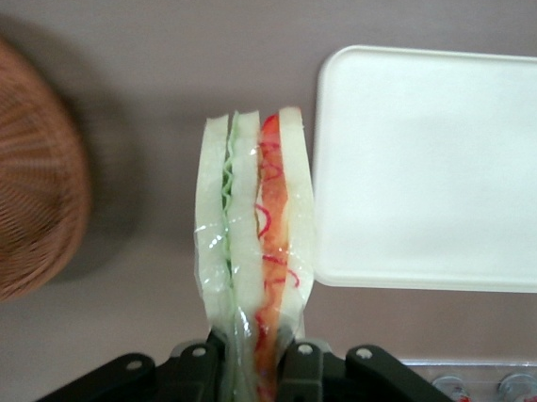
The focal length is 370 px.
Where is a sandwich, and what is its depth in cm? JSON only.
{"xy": [252, 243], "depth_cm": 14.6}
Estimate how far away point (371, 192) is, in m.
0.403
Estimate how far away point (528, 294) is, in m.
0.450
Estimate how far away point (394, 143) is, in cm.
38.7
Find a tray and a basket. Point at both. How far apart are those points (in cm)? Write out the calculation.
Tray: at (462, 168), depth ~ 39.7 cm
Basket: at (38, 176), depth ~ 37.7 cm
Offset in the image plane ~ 44.9 cm
Depth offset = 39.7 - 37.7 = 2.0 cm
Distance = sqrt(offset in the image plane**2 + depth offset**2) = sqrt(44.9**2 + 2.0**2) = 44.9 cm
